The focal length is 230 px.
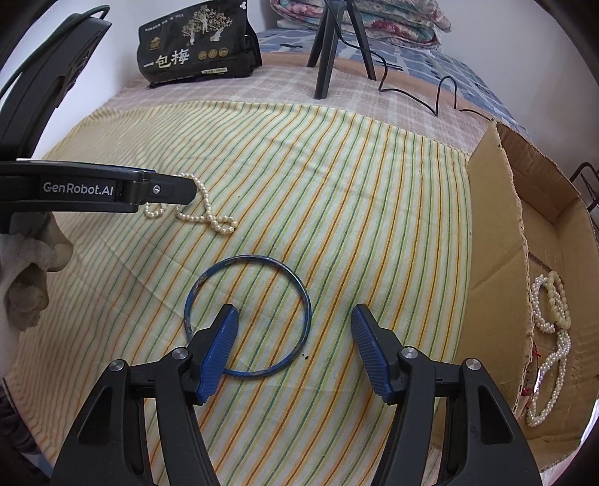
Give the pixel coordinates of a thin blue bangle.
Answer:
(249, 316)

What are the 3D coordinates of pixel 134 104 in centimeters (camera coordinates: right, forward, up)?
(-27.6, 26.7, 25.1)

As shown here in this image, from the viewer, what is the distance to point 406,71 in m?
0.372

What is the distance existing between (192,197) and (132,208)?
0.065 m

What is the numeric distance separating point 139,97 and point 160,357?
43.8 centimetres

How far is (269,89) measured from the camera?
0.812ft

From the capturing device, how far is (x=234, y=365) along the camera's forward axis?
0.106m

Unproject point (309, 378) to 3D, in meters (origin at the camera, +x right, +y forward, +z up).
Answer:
(0.007, 0.103, -0.066)

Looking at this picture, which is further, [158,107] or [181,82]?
[181,82]

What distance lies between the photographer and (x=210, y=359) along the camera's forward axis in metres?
0.074

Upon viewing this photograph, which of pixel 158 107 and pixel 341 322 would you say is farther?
pixel 158 107

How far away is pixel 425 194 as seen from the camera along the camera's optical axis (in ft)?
0.515

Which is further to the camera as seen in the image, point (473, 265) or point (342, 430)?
point (473, 265)

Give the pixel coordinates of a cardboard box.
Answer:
[498,262]

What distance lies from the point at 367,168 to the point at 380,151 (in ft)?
0.094

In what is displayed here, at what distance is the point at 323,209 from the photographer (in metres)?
0.150

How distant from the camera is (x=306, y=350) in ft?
0.361

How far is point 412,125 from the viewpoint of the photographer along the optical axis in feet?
0.697

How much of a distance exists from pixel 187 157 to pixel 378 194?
165mm
